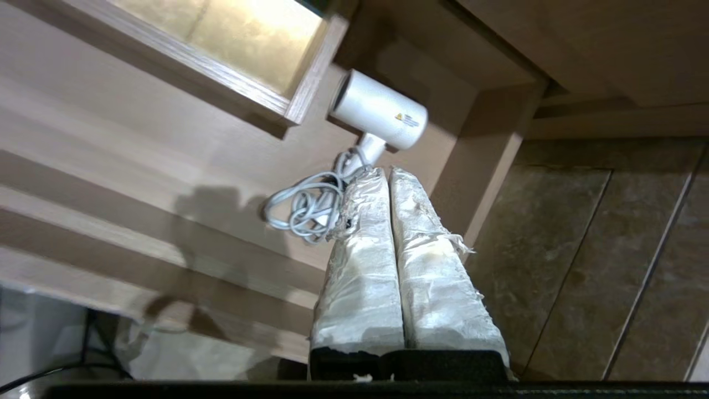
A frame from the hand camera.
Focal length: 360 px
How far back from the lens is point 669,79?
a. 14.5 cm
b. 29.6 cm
b. 29.6 cm
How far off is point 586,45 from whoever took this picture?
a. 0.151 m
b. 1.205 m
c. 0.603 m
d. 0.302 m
d. 0.302 m
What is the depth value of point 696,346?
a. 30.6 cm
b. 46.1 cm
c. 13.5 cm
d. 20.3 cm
a. 30.6 cm
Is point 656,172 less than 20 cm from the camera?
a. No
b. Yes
a. No
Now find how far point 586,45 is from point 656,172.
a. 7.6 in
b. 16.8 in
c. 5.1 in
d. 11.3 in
a. 7.6 in
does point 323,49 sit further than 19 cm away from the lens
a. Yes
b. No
a. Yes
